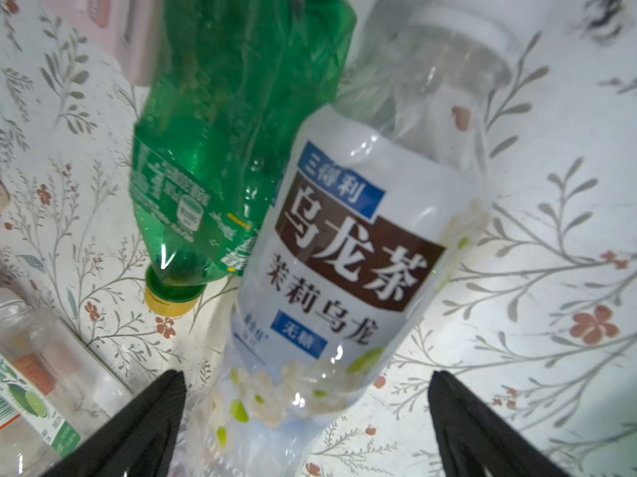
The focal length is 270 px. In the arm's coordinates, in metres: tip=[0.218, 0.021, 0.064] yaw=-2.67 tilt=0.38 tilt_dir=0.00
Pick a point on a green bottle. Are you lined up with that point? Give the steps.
Green bottle: at (253, 58)
Spot straight below the gripper: (304, 385)
Gap right in the image ≈ -0.019 m
Gap up in the image ≈ 0.099 m
Image right, in the arm's axes = (cos(yaw), sin(yaw)) = (cos(-2.67), sin(-2.67)) = (-0.891, -0.454)
Image up, in the arm's axes = (-sin(yaw), cos(yaw)) = (0.454, -0.891)
Move = gap right × image right + gap up × image up = -0.019 × (-0.891, -0.454) + 0.099 × (0.454, -0.891) = (0.062, -0.080) m
Target = tip + move = (0.218, 0.021) + (0.062, -0.080) = (0.280, -0.059) m
Distance to move = √(0.062² + (-0.080)²) = 0.101 m
Lined up (within 0.02 m)? 0.101 ≥ 0.02, so no
